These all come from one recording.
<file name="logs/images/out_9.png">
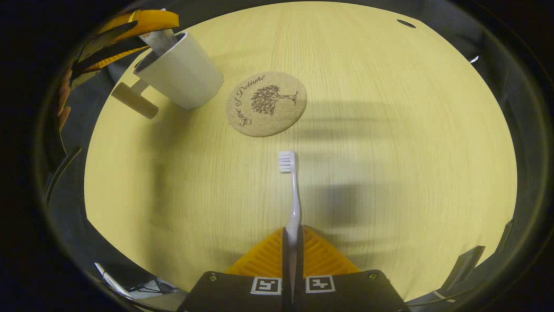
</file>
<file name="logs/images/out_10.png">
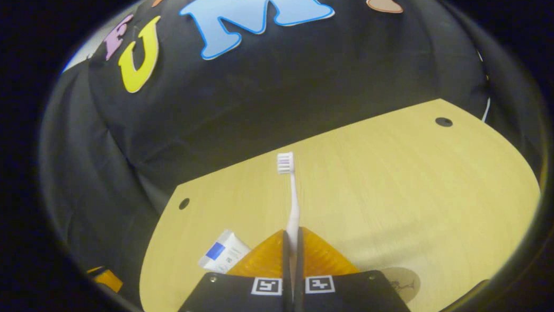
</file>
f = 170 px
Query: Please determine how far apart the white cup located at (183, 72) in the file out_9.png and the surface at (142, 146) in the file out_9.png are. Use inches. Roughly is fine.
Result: 7in
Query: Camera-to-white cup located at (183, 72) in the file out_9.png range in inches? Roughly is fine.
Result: 6in
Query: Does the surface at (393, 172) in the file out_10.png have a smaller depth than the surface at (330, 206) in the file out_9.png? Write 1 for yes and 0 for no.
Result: 0
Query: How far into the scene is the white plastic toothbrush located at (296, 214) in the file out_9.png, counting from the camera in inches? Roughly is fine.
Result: 6in
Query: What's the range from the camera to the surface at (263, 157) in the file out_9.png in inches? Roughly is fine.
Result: 7in
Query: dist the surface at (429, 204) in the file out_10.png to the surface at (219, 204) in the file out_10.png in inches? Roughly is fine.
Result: 17in
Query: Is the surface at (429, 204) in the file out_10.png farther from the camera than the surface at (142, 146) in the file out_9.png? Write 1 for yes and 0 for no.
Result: 0
